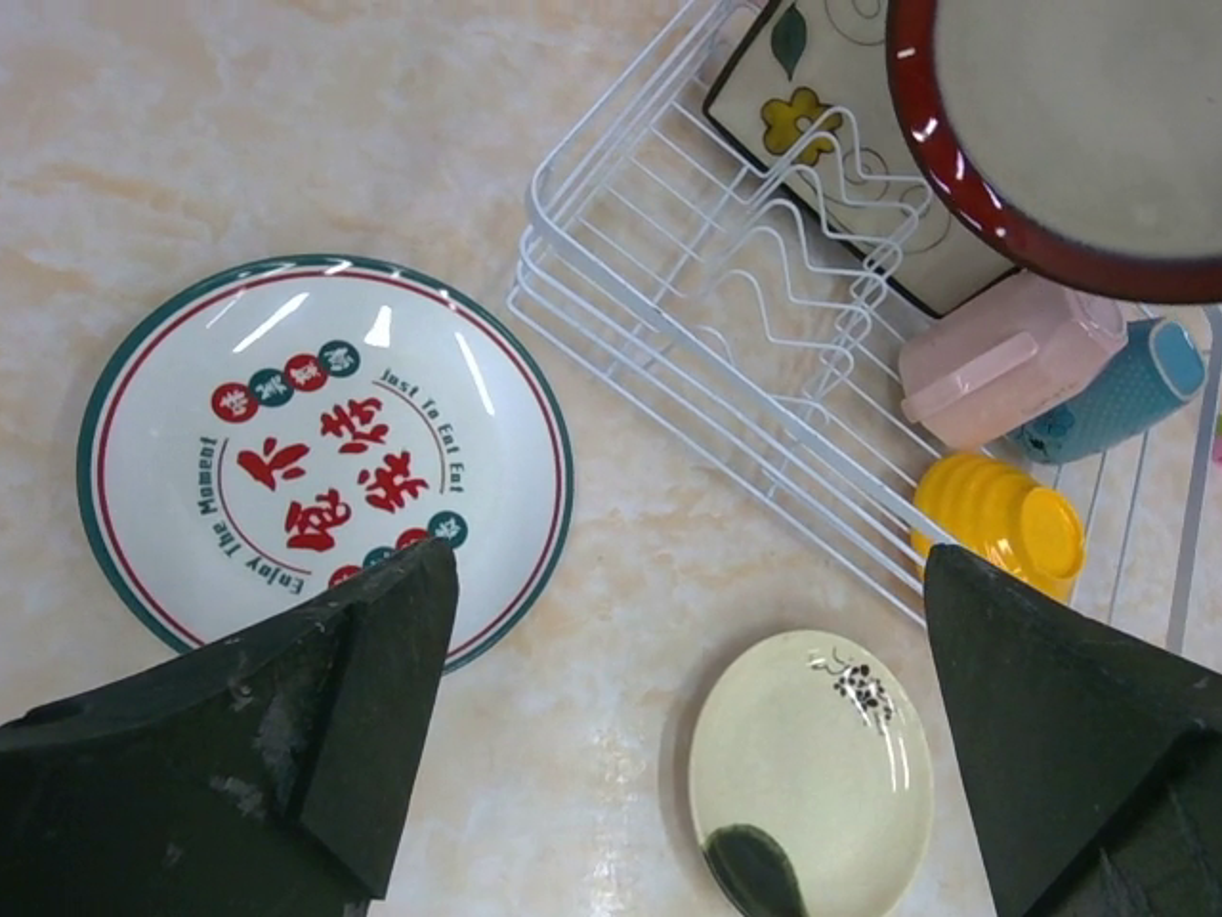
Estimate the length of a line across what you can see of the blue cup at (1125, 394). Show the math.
True span ≈ 11.2 cm
Opposite edges: (1051, 464), (1188, 336)
Apparent span = √((1188 − 1051)² + (464 − 336)²) = 187 px
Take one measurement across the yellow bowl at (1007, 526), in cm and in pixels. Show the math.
True span ≈ 10.2 cm
Opposite edges: (928, 471), (1083, 562)
Apparent span = √((1083 − 928)² + (562 − 471)²) = 180 px
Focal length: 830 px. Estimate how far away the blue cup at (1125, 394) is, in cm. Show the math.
Depth = focal length × true span ÷ apparent span = 830 × 11.2 ÷ 187 = 49.7 cm
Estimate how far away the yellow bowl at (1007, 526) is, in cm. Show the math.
Depth = focal length × true span ÷ apparent span = 830 × 10.2 ÷ 180 = 47.0 cm
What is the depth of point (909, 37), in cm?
33.6
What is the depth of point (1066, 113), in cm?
32.5
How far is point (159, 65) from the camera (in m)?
0.392
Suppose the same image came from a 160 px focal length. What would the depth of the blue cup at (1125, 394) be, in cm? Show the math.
Depth = focal length × true span ÷ apparent span = 160 × 11.2 ÷ 187 = 9.6 cm
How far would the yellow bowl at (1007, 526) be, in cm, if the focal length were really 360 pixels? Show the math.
Depth = focal length × true span ÷ apparent span = 360 × 10.2 ÷ 180 = 20.4 cm
